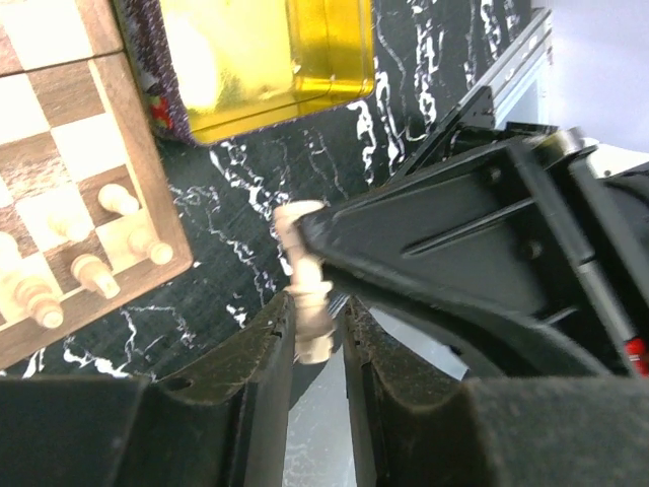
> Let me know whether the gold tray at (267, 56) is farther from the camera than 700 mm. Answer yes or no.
No
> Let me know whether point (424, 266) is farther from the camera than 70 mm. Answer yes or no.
Yes
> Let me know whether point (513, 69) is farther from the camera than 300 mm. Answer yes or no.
Yes
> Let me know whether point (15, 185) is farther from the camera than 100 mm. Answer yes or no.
Yes
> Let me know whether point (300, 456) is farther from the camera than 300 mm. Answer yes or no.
Yes
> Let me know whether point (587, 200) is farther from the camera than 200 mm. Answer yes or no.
No
